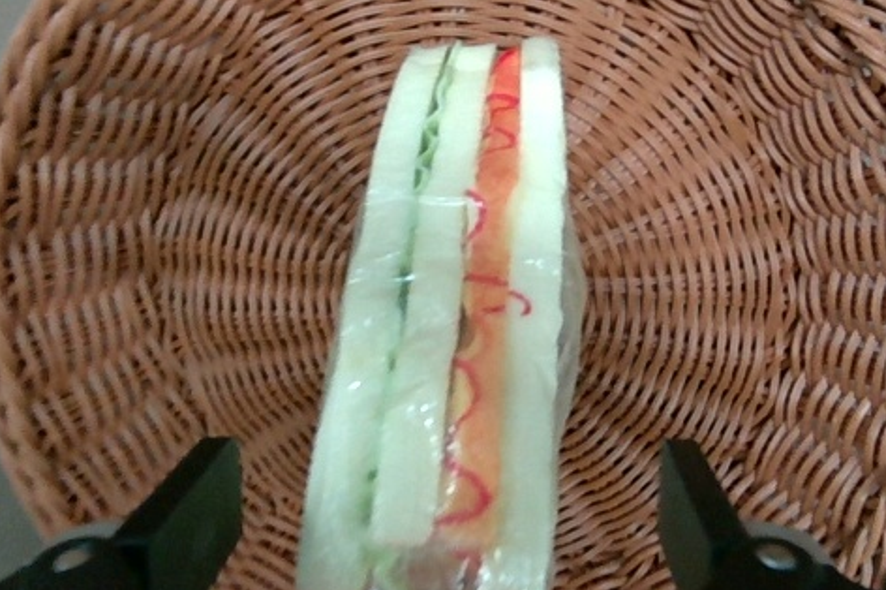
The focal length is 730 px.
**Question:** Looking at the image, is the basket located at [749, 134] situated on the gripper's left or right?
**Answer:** It's right for the basket located at [749, 134].

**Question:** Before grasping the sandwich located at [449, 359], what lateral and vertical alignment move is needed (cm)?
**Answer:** Correction is 0.1 centimetres to the left and 2.4 centimetres up.

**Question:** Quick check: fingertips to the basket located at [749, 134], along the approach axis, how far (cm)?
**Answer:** Estimated 8.0 centimetres.

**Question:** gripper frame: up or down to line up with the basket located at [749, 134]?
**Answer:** To aim directly at the basket located at [749, 134], the end effector must shift, in its own frame, up.

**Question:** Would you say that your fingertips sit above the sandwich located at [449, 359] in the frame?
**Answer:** No.

